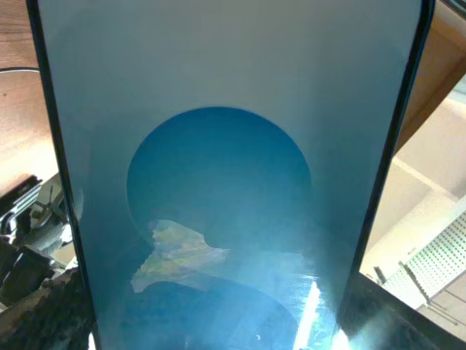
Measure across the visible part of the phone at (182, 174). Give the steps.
Real span ≈ 7.8 cm
Endpoints: (61, 174), (384, 174)
Span in pixels = 384 - 61 = 323 px
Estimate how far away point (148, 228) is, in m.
0.083
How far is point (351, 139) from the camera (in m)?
0.071
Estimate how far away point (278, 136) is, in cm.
7.2
